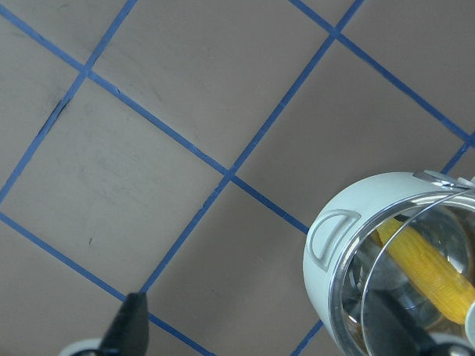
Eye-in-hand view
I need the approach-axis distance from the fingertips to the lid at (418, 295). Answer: The fingertips would come level with the lid at (418, 295) after a forward move of 30.1 centimetres.
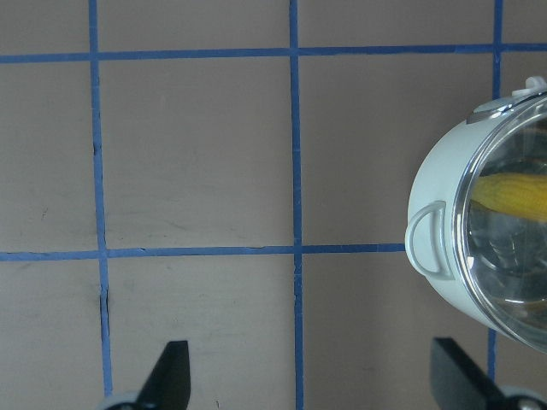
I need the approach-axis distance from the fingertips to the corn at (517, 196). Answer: The fingertips would come level with the corn at (517, 196) after a forward move of 23.2 centimetres.
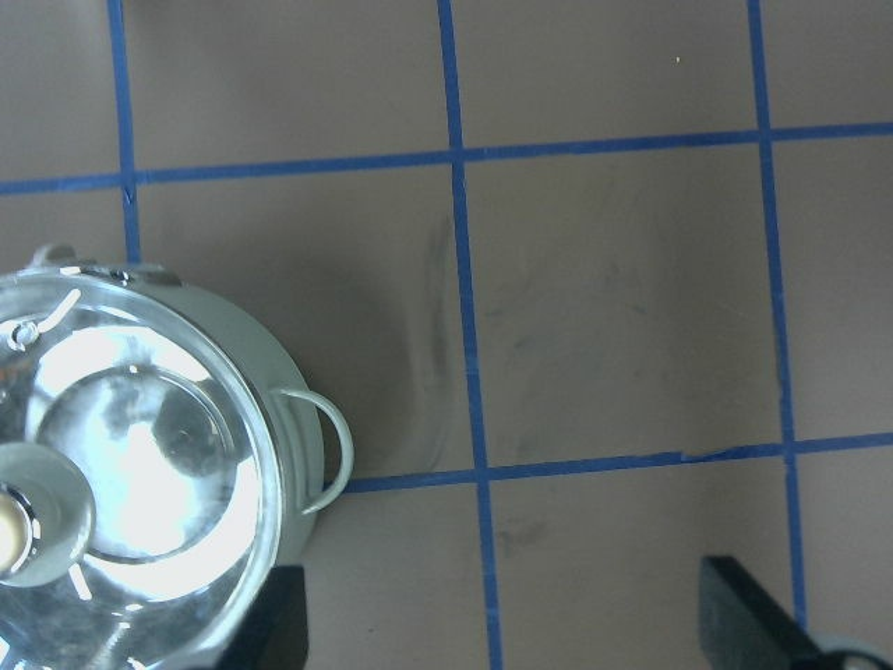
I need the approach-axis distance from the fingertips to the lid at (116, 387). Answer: The fingertips would come level with the lid at (116, 387) after a forward move of 26.6 centimetres.
